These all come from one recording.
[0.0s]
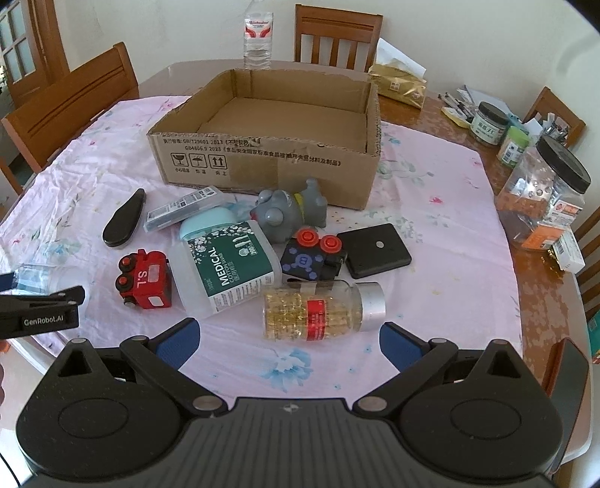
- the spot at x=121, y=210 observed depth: 11.2 inches
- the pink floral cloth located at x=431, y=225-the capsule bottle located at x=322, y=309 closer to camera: The capsule bottle
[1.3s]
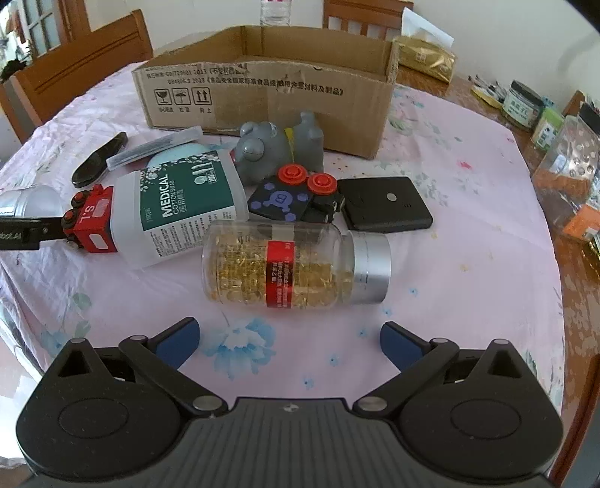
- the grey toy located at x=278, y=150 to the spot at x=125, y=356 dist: 6.4 inches
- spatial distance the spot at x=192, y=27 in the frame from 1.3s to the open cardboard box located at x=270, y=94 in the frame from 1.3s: 60.6 inches
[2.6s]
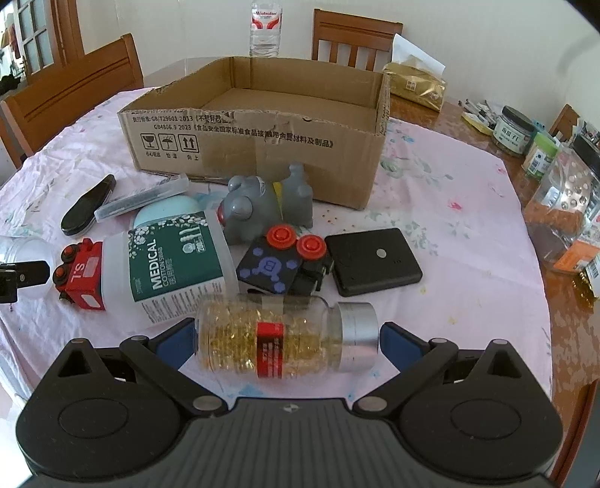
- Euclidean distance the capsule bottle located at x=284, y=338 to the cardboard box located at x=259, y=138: 6.0 inches
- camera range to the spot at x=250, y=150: 8.5 inches
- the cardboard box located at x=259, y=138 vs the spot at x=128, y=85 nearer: The cardboard box located at x=259, y=138
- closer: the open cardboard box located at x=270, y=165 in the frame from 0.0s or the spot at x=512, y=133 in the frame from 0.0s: The open cardboard box located at x=270, y=165 in the frame from 0.0s
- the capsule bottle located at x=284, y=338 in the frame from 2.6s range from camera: 5.0 inches
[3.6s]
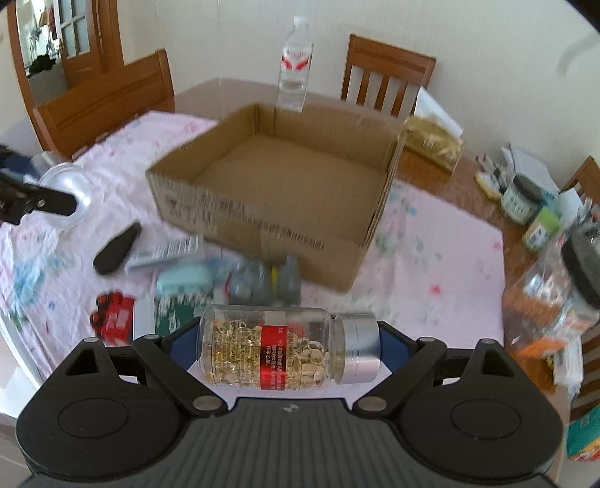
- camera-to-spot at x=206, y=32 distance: 45.1 inches
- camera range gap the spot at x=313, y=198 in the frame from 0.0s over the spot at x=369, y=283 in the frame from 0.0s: 1.9 inches
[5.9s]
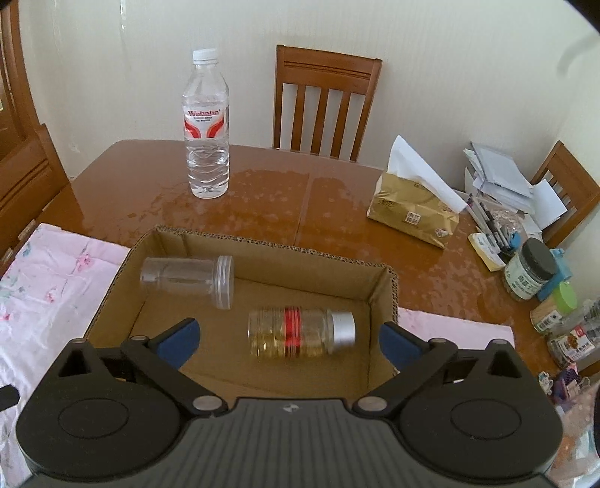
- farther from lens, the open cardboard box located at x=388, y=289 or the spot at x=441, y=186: The spot at x=441, y=186
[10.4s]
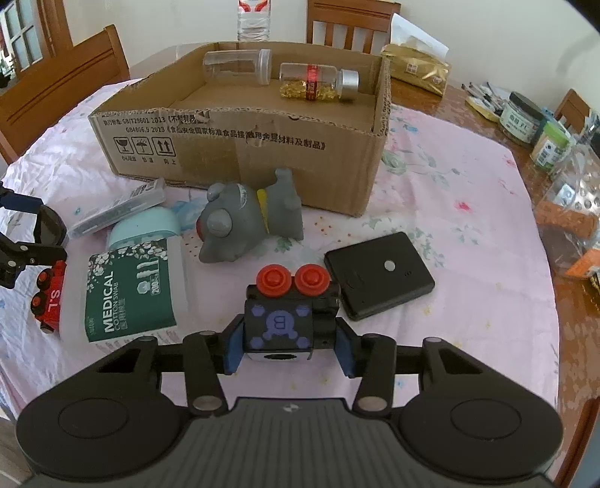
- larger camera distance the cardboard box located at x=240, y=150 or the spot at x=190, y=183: The spot at x=190, y=183
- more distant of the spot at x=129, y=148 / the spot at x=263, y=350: The spot at x=129, y=148
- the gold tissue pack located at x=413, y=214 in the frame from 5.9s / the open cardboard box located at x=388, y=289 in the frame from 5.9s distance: 6.6 inches
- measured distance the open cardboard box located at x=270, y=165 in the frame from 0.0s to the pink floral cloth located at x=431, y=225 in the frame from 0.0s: 7.7 inches
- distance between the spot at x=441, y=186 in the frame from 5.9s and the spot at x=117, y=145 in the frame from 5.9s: 25.7 inches
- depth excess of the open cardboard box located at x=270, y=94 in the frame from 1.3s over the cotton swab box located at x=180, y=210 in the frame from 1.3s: 2.2 inches
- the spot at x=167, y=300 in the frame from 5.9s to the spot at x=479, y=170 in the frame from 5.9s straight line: 41.8 inches
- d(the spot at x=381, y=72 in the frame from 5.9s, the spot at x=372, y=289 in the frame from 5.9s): 38.0 inches
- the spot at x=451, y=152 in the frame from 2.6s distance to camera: 12.9 inches
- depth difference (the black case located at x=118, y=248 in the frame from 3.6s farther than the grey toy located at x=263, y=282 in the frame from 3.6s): 1.7 inches
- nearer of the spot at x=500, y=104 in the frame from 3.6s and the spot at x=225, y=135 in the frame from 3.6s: The spot at x=225, y=135 in the frame from 3.6s
